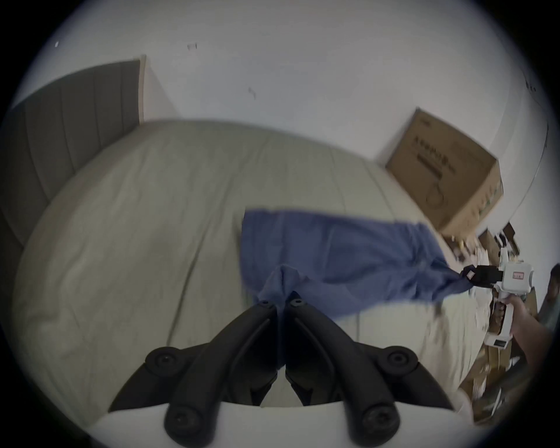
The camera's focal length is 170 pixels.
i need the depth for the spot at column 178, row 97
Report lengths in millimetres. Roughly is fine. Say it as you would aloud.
Five hundred fifty-one millimetres
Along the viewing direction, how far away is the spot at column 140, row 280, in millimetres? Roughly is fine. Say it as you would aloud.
One hundred fifty-seven millimetres
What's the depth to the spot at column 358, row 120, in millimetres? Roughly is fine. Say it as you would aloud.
Seven hundred twenty-one millimetres
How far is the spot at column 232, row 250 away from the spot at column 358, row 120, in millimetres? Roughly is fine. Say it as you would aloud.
Nine hundred twenty-four millimetres
